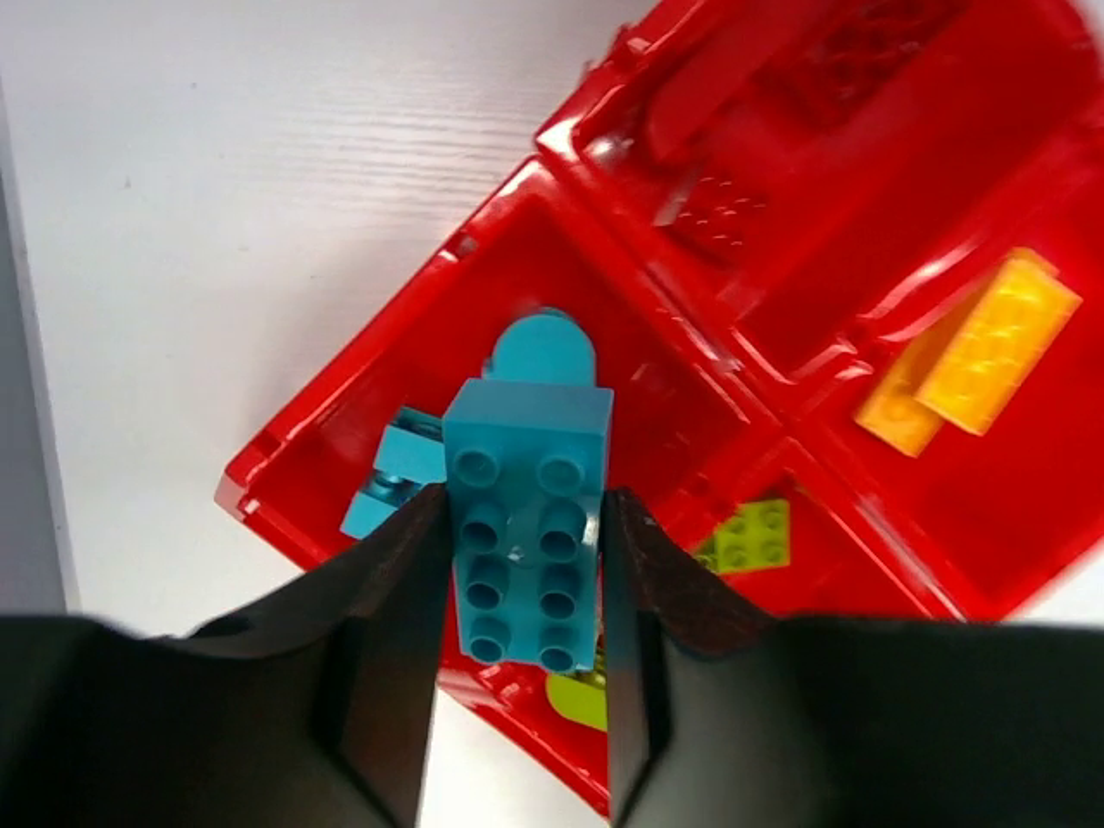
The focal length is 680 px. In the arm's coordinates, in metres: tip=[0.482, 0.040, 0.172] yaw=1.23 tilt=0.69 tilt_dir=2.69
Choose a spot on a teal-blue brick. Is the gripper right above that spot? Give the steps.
Teal-blue brick: at (526, 526)
Where the gripper would land: (520, 501)
Error right in the picture ≈ 0.001 m
Error up in the picture ≈ -0.003 m
Picture right, in the arm's axes = (cos(yaw), sin(yaw)) = (cos(1.23), sin(1.23)) = (0.334, 0.942)
Picture up, in the arm's axes = (-sin(yaw), cos(yaw)) = (-0.942, 0.334)
Move = error right · picture right + error up · picture up = 0.001 · (0.334, 0.942) + (-0.003) · (-0.942, 0.334) = (0.003, 0.000) m
Goal = tip + move = (0.482, 0.040) + (0.003, 0.000) = (0.485, 0.040) m
Distance to move = √(0.003² + 0.000²) = 0.003 m
Lined up (within 0.02 m)? 0.003 < 0.02, so yes
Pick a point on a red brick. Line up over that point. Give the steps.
Red brick: at (725, 214)
Where the gripper would land: (520, 501)
Error right in the picture ≈ 0.090 m
Error up in the picture ≈ 0.076 m
Picture right, in the arm's axes = (cos(yaw), sin(yaw)) = (cos(1.23), sin(1.23)) = (0.334, 0.942)
Picture up, in the arm's axes = (-sin(yaw), cos(yaw)) = (-0.942, 0.334)
Move = error right · picture right + error up · picture up = 0.090 · (0.334, 0.942) + 0.076 · (-0.942, 0.334) = (-0.042, 0.110) m
Goal = tip + move = (0.482, 0.040) + (-0.042, 0.110) = (0.440, 0.150) m
Distance to move = √((-0.042)² + 0.110²) = 0.118 m
Lined up before moving (within 0.02 m)? 0.118 ≥ 0.02, so no
